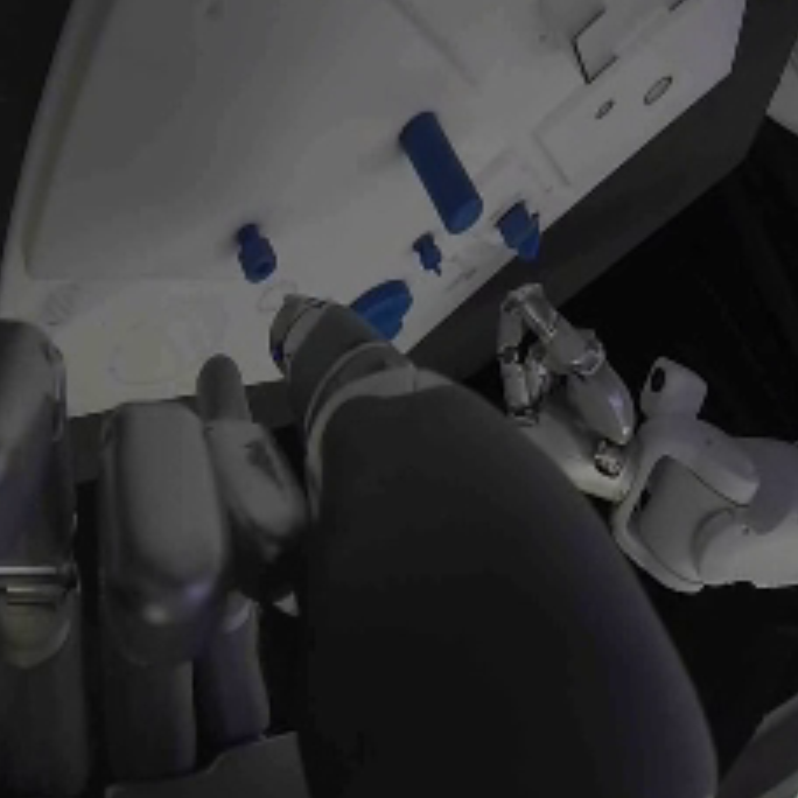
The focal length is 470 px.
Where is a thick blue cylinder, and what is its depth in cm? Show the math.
Position in the image: (425, 138)
Endpoints: (412, 119), (469, 224)
Span in the image = √((469 − 412)² + (224 − 119)²) = 119 px
True span ≈ 3.9 cm
Depth = focal length × true span / span in the image = 470 × 3.9 / 119 = 15.4 cm
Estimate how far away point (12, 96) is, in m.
0.092
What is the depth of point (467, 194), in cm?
15.6
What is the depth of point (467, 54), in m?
0.159
